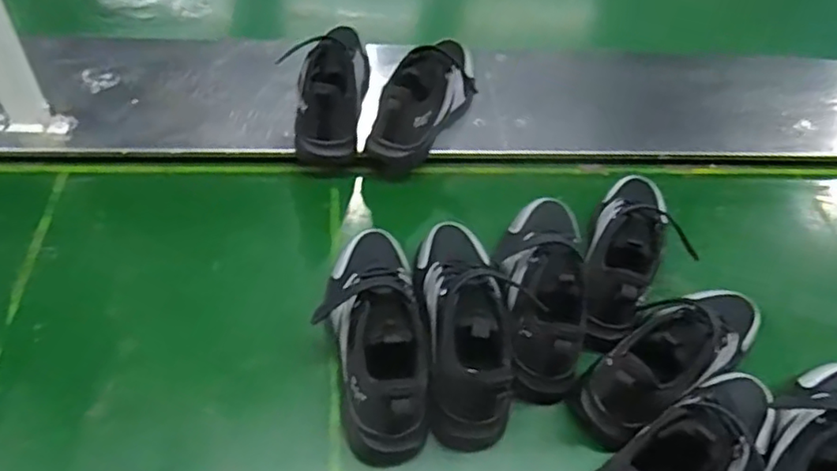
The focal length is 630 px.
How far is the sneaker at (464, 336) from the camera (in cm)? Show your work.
Edge pixels: (452, 221), (479, 450)
Physical size across the view ~ 23.8 cm
Size in pixels = sqrt((479 - 452)**2 + (450 - 221)**2) = 231 px
Depth = focal length * physical size / size in pixels = 630 * 23.8 / 231 = 64.9 cm
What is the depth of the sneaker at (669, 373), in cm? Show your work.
Edge pixels: (576, 417), (746, 296)
Physical size across the view ~ 21.9 cm
Size in pixels = sqrt((746 - 576)**2 + (417 - 296)**2) = 209 px
Depth = focal length * physical size / size in pixels = 630 * 21.9 / 209 = 66.0 cm
